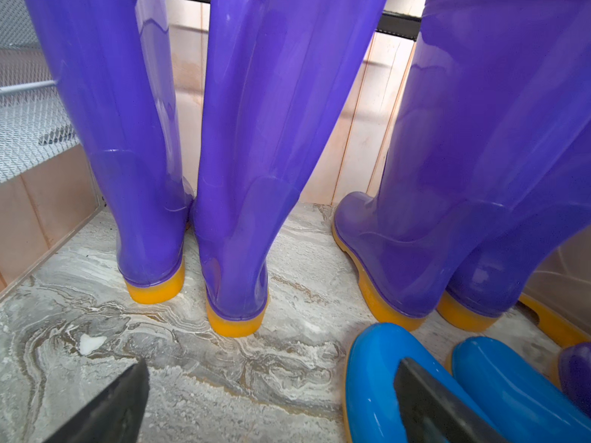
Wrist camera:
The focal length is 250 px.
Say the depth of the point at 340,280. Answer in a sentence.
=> The point at 340,280 lies at roughly 12.7 inches from the camera.
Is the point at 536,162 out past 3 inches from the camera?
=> Yes.
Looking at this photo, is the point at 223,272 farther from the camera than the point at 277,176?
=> Yes.
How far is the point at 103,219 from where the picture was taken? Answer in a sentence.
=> Along the camera's viewing axis, the point at 103,219 is 13.2 inches out.
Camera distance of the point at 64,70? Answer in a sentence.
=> The point at 64,70 sits 4.9 inches from the camera.
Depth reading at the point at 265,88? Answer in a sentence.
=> The photo places the point at 265,88 at a depth of 5.7 inches.
